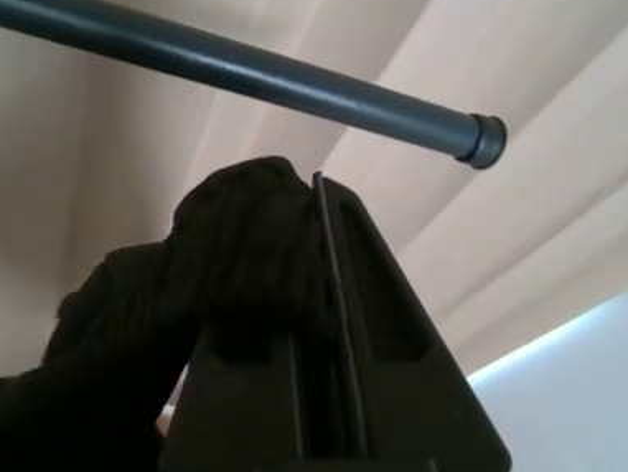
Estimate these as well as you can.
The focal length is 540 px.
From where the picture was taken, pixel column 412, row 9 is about 0.48 meters away.
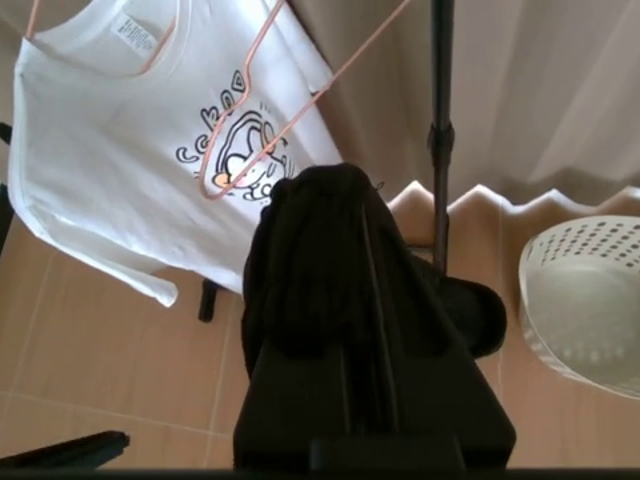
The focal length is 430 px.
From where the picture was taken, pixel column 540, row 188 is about 1.25 meters away.
